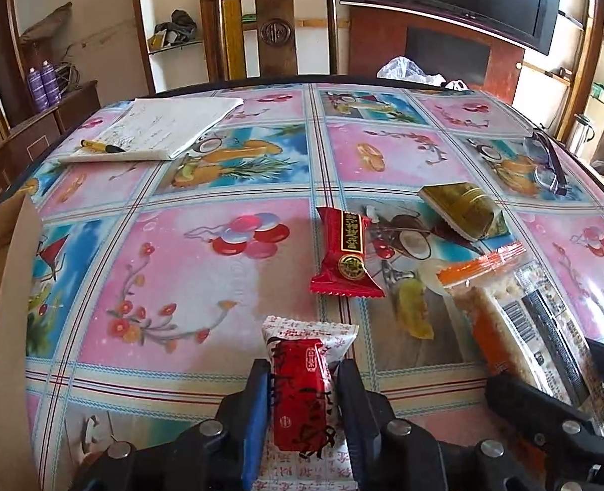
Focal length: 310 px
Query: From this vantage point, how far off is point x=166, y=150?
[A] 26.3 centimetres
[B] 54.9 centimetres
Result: A
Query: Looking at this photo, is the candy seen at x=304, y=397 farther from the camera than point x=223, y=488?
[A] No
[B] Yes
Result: B
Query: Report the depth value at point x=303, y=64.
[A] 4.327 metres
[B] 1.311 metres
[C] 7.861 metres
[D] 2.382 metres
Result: B
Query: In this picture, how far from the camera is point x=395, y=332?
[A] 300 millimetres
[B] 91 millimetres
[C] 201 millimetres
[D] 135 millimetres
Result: D
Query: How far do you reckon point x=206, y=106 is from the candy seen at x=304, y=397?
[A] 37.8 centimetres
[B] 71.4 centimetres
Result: A
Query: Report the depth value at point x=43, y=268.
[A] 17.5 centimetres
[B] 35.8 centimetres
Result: A
